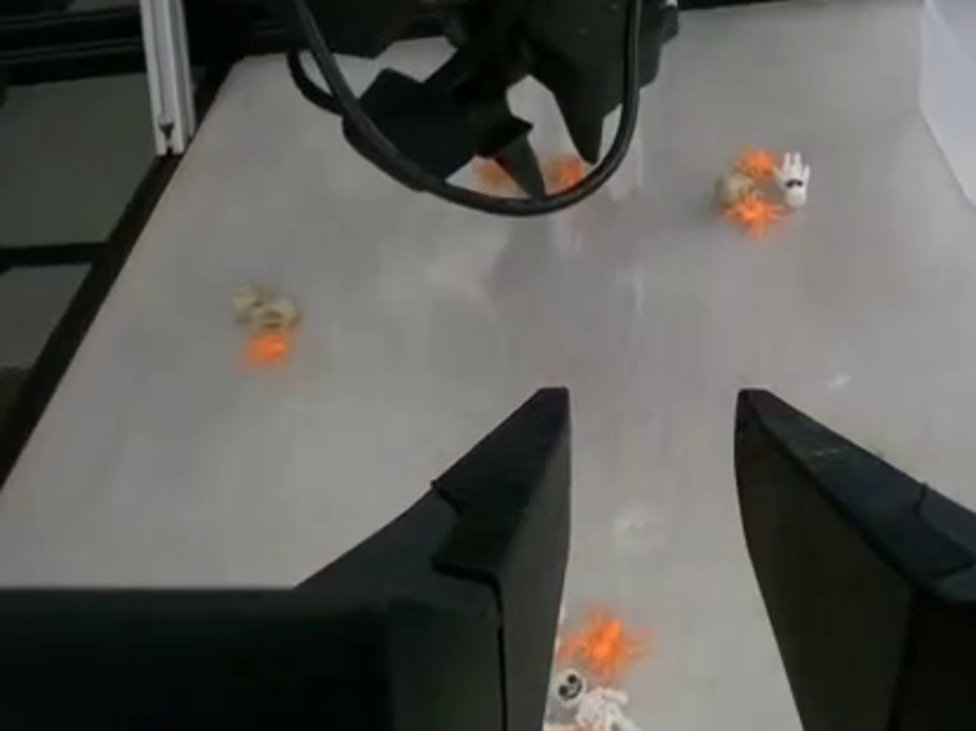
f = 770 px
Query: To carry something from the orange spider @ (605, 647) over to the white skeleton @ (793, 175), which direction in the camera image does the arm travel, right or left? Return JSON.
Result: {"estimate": "right"}
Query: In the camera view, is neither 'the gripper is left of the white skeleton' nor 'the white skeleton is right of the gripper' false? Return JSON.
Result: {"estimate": "yes"}
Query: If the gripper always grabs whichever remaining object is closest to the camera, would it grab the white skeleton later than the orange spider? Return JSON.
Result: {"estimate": "yes"}
